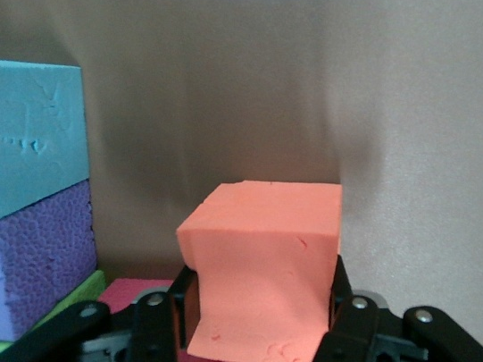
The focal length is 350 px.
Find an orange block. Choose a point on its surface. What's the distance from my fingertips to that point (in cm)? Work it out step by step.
Where the fingertips would meet: pixel (266, 282), depth ≈ 16.4 cm
Orange block: pixel (261, 240), depth ≈ 12.7 cm
Ahead = object depth - fingertip depth = 12.7 - 16.4 = -3.7 cm
Right of the fingertips ≈ 0.0 cm
Down from the fingertips ≈ -3.0 cm
Straight-line distance = sqrt(ahead^2 + right^2 + down^2) = sqrt((-3.7)^2 + 0.0^2 + (-3.0)^2) = 4.8 cm
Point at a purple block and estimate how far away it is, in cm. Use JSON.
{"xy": [46, 239], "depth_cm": 16.4}
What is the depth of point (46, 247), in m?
0.164
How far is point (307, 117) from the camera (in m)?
0.171
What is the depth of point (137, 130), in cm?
18.3
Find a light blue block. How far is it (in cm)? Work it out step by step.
Location: (45, 161)
Opposite edges: (44, 64), (44, 197)
Size in pixels = 197 - 64 = 133 px
Real size ≈ 6.1 cm
Depth = focal length * real size / size in pixels = 350 * 6.1 / 133 = 16.1 cm
